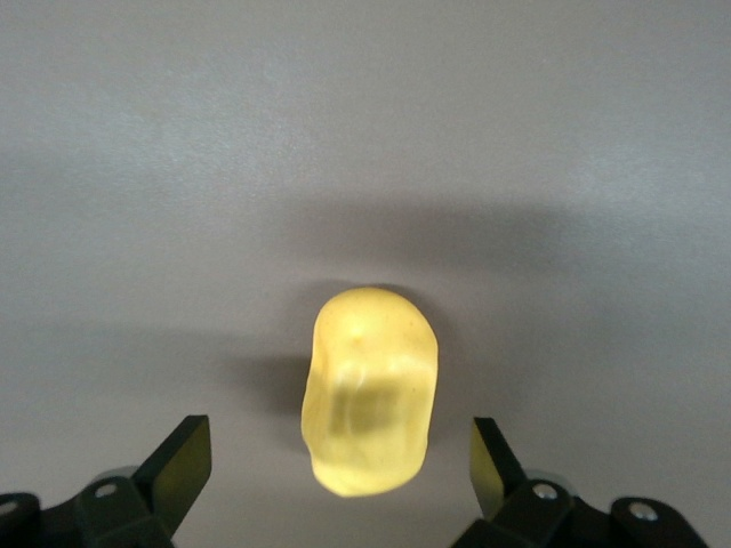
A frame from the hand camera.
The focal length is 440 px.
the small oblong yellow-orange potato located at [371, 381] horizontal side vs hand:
right
